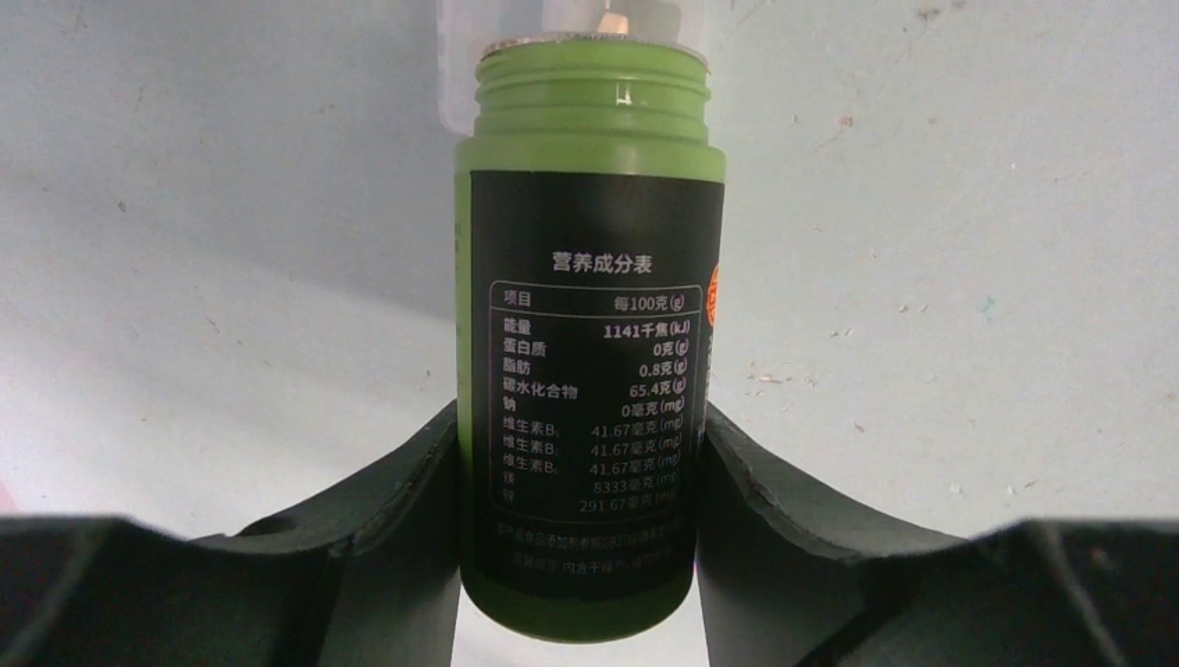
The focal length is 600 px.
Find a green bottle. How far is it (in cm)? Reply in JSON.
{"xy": [587, 163], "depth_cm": 8.8}
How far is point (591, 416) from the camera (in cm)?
9.5
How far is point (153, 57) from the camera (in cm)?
20.0
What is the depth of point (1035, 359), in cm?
14.8
